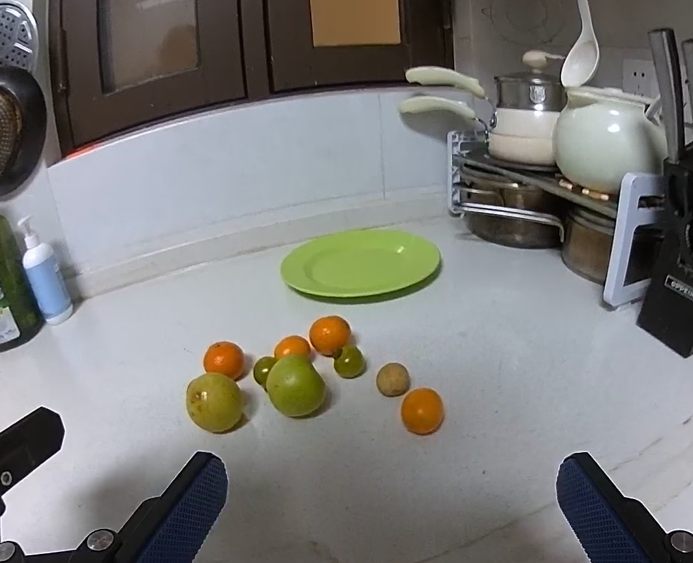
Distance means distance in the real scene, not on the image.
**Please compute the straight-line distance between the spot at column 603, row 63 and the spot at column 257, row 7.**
Around 59.2 cm, point to point.

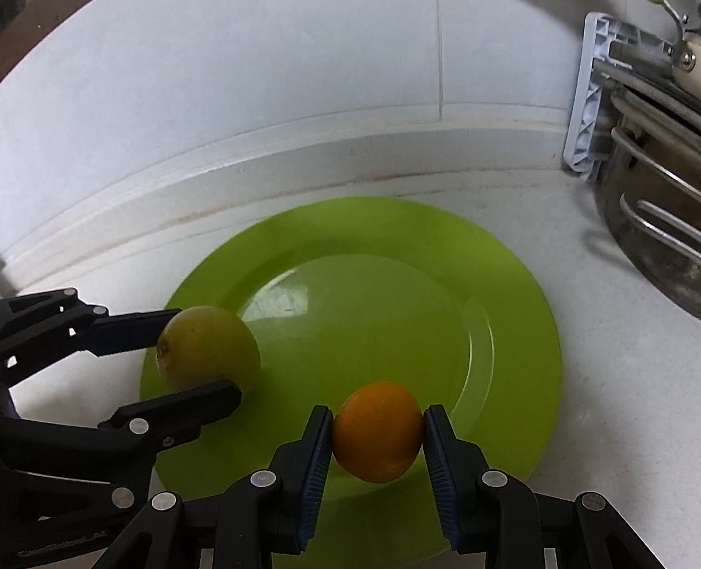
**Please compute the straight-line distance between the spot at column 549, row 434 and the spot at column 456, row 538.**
Around 7.6 cm, point to point.

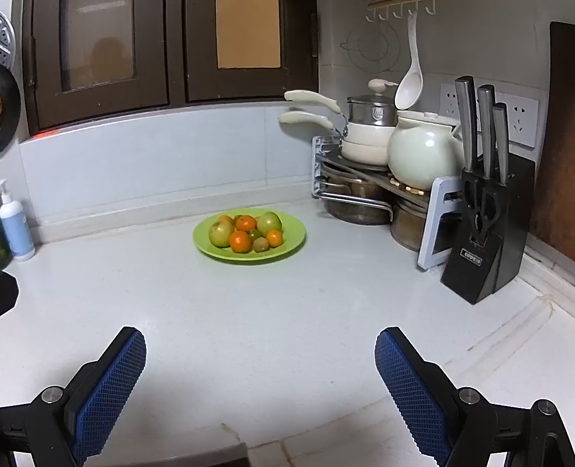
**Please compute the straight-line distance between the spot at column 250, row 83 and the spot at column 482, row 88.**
Around 56.9 cm, point to point.

